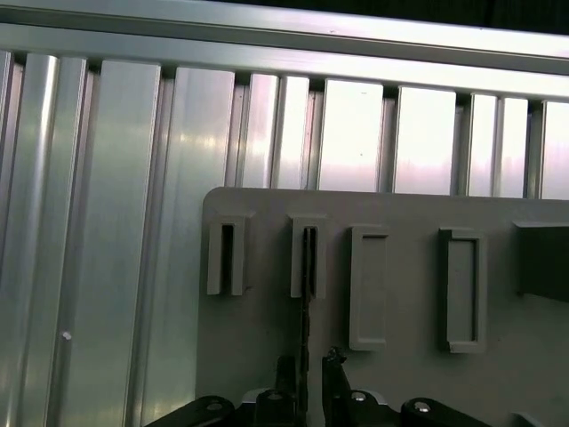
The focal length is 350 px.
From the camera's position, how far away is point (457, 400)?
17.5 cm

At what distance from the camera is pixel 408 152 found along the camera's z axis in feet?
0.605

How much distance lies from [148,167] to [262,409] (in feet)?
0.428

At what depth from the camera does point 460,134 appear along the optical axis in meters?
0.188

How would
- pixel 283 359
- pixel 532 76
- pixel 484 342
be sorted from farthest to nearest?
pixel 532 76
pixel 484 342
pixel 283 359

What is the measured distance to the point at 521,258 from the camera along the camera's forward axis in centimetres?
17.5

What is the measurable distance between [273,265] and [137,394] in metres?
0.097

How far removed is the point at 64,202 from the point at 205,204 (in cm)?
7.4

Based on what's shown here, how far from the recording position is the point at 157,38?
0.183 meters

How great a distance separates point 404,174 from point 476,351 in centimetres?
9.2

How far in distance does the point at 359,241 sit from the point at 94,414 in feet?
0.526

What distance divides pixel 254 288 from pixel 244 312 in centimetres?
1.3

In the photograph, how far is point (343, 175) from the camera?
0.183 m

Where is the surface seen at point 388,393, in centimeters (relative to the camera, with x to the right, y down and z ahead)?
(5.2, 8.7, 17.5)

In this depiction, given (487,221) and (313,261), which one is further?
(487,221)

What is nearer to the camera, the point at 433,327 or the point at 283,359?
the point at 283,359

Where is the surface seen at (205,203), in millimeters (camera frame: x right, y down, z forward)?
(-39, -8, 176)

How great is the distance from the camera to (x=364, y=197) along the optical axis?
0.582 ft

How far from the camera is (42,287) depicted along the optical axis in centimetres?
17.9

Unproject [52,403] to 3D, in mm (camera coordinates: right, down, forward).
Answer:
(-118, 95, 178)

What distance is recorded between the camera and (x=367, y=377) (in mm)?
175

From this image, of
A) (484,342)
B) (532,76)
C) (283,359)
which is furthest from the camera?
(532,76)

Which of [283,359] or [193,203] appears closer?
[283,359]
